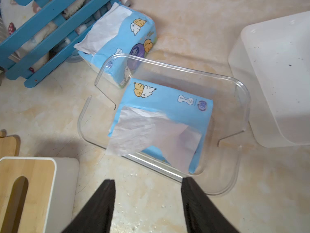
The range from the camera to the open white box at (289,75) is 24.7 cm.
To bring the tool in line with the open white box at (289,75), nudge it right.
